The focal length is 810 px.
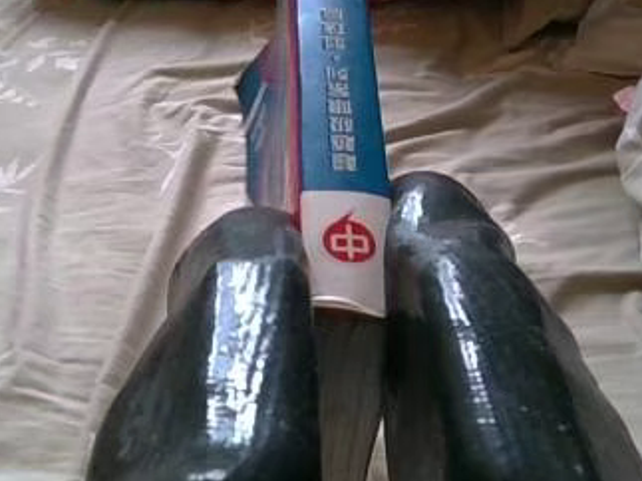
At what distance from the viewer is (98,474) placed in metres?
0.065

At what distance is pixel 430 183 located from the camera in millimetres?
93

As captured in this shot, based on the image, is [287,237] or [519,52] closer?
[287,237]

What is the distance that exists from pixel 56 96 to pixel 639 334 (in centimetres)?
65.4

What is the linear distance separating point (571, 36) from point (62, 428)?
624mm

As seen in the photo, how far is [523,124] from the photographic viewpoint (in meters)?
0.743

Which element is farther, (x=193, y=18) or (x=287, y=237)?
(x=193, y=18)

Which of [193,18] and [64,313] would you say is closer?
[64,313]

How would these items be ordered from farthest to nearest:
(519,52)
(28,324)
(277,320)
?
1. (519,52)
2. (28,324)
3. (277,320)

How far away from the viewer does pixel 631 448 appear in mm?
68

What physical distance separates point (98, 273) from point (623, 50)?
1.765ft

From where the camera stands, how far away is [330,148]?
0.319 feet

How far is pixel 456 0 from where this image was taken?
90.5 centimetres

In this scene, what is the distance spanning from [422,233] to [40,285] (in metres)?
0.620

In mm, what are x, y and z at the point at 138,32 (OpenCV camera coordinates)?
(-228, -256, 967)

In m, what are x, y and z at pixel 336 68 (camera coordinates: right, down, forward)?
(0.002, -0.024, 0.108)

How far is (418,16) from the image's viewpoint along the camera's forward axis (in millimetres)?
896

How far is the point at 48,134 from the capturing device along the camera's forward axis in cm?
82.4

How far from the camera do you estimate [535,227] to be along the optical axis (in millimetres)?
642

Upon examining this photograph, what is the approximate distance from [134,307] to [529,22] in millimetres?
499

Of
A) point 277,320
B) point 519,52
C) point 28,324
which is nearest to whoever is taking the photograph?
point 277,320

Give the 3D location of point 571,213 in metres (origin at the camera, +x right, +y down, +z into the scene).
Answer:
(0.201, -0.022, 0.648)

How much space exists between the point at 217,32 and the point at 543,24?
1.226 ft
